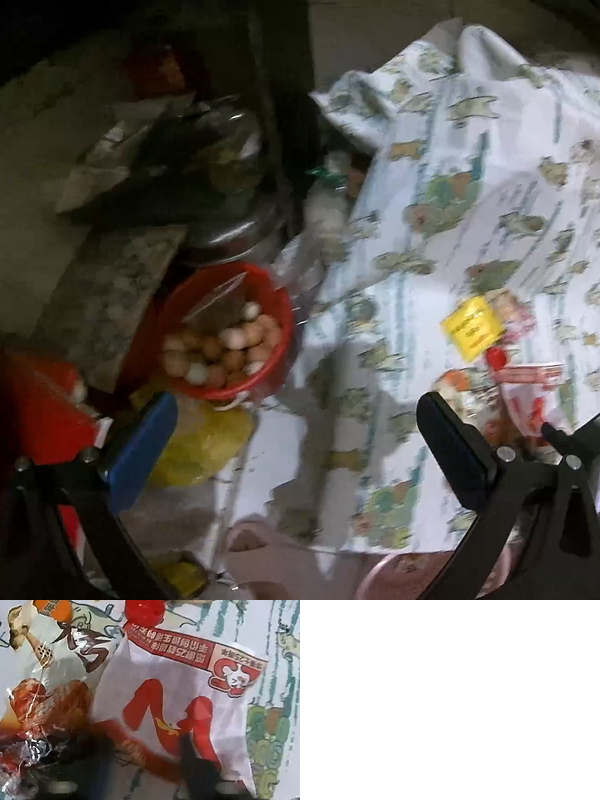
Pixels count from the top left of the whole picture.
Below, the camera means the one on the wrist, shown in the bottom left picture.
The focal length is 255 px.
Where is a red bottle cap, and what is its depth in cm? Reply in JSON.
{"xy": [145, 609], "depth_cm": 18.3}
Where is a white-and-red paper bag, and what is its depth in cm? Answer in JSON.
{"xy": [179, 701], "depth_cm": 16.5}
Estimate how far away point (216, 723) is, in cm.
16.7
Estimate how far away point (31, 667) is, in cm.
15.3
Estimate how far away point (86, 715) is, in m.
0.144
